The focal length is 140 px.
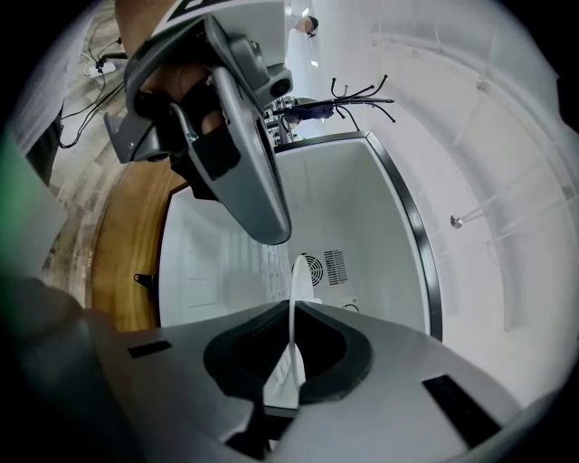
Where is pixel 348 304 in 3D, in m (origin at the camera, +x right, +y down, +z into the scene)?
(0.145, 0.185, 0.304)

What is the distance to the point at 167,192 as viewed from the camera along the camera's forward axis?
0.826ft

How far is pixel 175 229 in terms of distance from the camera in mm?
239

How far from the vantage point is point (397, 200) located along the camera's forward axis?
16.2 cm

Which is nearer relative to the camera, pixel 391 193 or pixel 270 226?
pixel 270 226

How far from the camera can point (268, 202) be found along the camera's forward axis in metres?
0.064

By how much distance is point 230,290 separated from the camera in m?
0.339

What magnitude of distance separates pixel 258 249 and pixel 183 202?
0.218 m

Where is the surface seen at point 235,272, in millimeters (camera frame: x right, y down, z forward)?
(-153, 116, 353)

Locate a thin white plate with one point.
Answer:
(296, 288)

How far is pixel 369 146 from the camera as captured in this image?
0.194m

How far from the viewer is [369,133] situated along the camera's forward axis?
0.199 metres

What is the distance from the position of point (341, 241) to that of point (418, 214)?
22.6 cm

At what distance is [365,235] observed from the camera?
27.5 cm

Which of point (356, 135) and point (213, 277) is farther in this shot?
point (213, 277)

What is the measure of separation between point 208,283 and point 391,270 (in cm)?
39.2

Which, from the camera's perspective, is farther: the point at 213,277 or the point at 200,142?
the point at 213,277

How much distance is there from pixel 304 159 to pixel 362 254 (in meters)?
0.245
